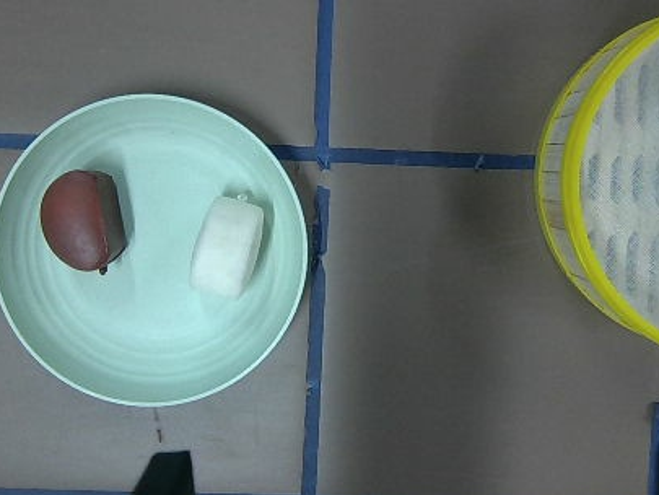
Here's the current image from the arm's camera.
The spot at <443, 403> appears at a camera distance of 53 cm.
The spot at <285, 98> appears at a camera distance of 50 cm.
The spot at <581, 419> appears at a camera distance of 53 cm.
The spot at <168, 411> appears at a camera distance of 54 cm.
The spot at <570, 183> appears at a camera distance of 44 cm.
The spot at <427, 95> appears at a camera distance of 50 cm.
